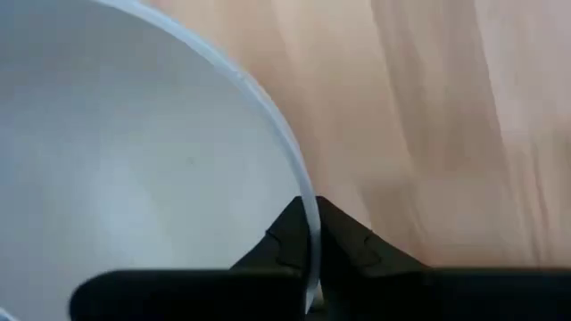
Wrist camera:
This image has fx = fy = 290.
<question>From the camera's point of view, which is nearer: the point at x=434, y=224 or the point at x=47, y=284?
a. the point at x=47, y=284 b. the point at x=434, y=224</question>
<answer>a</answer>
<question>Where along the depth axis is the point at x=186, y=94, counting from the camera?
a. 5 cm b. 11 cm c. 17 cm d. 7 cm</question>
<answer>b</answer>
<question>Depth check: which is nearer the camera, the point at x=550, y=175 or the point at x=308, y=225?
a. the point at x=308, y=225 b. the point at x=550, y=175</question>
<answer>a</answer>
<question>Distance of the point at x=42, y=119 from the lens?
a. 3 cm b. 2 cm c. 6 cm d. 12 cm</question>
<answer>d</answer>
<question>How far from the point at x=308, y=225 is the point at x=137, y=264?
a. 34 cm b. 10 cm c. 18 cm d. 64 cm</question>
<answer>b</answer>
